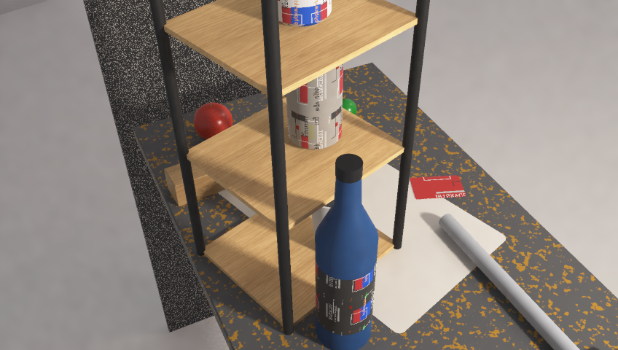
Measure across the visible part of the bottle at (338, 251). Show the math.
Physical size ≈ 7.3 cm
Edge pixels: (315, 251), (377, 251)
Size in pixels = 377 - 315 = 62 px
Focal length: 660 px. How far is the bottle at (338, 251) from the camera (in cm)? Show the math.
Depth = focal length × physical size / size in pixels = 660 × 7.3 / 62 = 77.7 cm
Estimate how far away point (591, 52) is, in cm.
323.5
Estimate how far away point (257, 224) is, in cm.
105.3
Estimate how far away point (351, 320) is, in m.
0.835
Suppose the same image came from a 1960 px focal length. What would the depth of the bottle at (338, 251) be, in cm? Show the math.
Depth = focal length × physical size / size in pixels = 1960 × 7.3 / 62 = 230.8 cm
